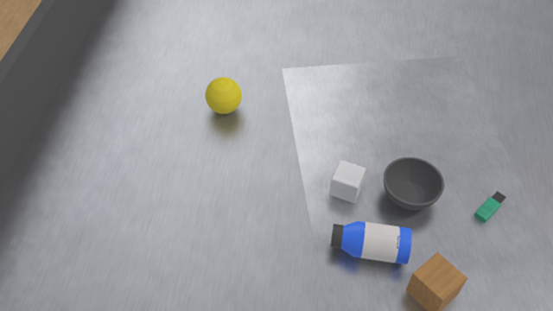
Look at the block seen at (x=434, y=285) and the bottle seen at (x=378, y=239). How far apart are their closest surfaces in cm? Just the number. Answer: 1.9
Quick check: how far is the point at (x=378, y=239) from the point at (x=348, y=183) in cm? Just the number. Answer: 9.5
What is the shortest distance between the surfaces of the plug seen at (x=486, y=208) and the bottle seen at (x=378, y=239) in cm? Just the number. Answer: 10.7
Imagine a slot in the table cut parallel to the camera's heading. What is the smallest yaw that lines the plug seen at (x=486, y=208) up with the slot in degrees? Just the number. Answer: 45
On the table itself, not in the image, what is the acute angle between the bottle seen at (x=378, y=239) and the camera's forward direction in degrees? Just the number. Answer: 81
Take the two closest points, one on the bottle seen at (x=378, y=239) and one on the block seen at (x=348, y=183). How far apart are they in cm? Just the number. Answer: 4.7
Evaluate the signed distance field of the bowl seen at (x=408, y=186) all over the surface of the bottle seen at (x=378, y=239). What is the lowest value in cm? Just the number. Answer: 3.5
